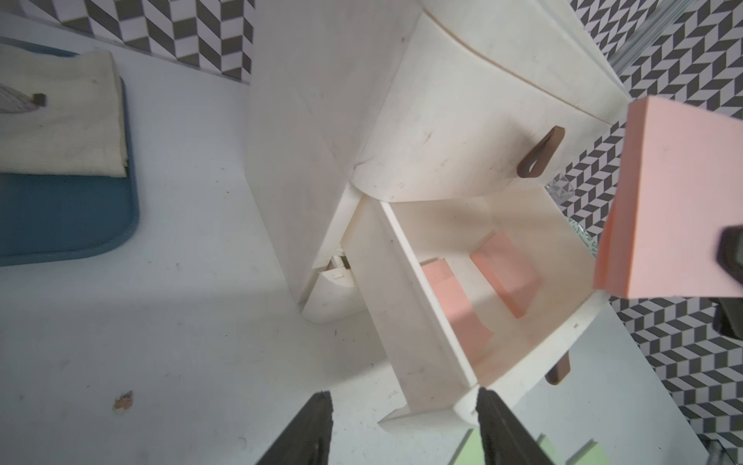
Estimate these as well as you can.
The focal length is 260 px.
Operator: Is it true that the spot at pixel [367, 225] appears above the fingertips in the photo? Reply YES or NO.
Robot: YES
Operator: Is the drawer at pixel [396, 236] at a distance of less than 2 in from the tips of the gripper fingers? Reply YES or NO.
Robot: NO
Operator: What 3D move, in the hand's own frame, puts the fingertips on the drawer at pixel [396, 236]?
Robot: right by 0.1 in, up by 1.1 in, forward by 2.7 in
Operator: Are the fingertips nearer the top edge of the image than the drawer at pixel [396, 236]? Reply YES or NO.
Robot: NO
